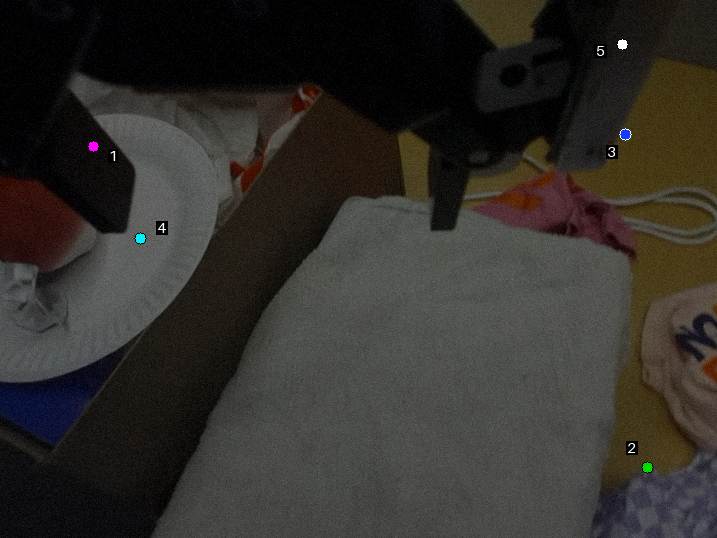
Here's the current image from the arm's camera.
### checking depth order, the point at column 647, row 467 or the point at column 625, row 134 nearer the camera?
point at column 647, row 467

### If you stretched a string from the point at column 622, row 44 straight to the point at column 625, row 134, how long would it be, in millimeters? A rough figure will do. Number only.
730

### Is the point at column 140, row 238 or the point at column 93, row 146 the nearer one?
point at column 93, row 146

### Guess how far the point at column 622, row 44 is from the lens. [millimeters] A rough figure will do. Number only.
82

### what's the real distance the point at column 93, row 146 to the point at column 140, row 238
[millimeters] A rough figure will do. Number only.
328

